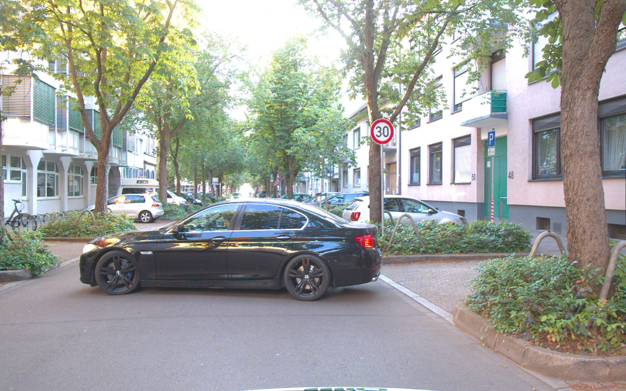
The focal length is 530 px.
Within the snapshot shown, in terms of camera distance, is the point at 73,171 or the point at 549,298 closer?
the point at 549,298

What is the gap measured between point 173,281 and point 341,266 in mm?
2544

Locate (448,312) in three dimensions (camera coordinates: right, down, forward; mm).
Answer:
(1724, 1523, 6968)

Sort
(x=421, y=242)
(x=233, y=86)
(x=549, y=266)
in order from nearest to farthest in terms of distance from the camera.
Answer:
(x=549, y=266) → (x=421, y=242) → (x=233, y=86)

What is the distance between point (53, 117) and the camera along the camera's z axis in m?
25.9

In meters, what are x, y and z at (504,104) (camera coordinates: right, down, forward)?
(6.57, -2.95, 18.59)

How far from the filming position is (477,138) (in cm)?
2118

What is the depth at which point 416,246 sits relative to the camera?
40.2ft

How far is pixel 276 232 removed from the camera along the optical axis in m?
7.68

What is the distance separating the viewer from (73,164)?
109 feet

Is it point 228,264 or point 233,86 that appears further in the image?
point 233,86

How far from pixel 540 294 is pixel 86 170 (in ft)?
116

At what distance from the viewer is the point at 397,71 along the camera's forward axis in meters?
14.9

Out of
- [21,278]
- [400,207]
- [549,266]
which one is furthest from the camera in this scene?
[400,207]

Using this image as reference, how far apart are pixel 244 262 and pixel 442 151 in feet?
62.7

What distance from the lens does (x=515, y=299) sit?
537 cm

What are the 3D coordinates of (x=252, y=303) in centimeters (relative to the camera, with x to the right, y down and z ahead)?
(-93, 150, 743)

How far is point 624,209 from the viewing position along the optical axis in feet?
42.4

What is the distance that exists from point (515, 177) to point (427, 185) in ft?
29.6

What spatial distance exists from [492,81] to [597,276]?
1736cm

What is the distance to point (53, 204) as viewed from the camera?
2979 centimetres

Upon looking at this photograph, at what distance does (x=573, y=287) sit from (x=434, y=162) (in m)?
22.4
